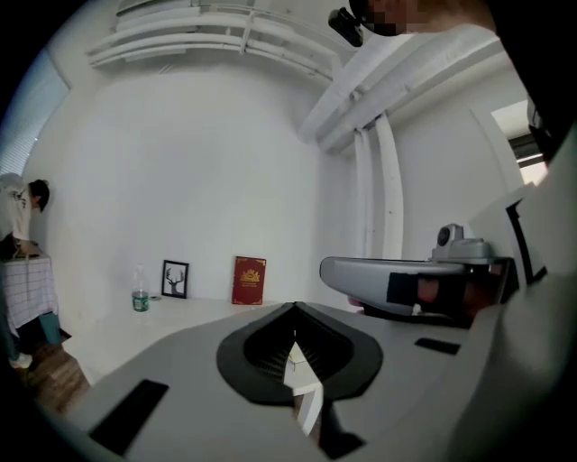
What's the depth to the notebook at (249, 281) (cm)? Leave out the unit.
72.4
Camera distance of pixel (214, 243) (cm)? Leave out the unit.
71.4
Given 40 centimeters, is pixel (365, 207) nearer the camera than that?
No.
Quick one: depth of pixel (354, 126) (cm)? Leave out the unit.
72.5
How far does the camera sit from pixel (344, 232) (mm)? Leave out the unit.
1047
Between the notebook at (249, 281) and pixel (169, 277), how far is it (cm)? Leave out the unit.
46.1
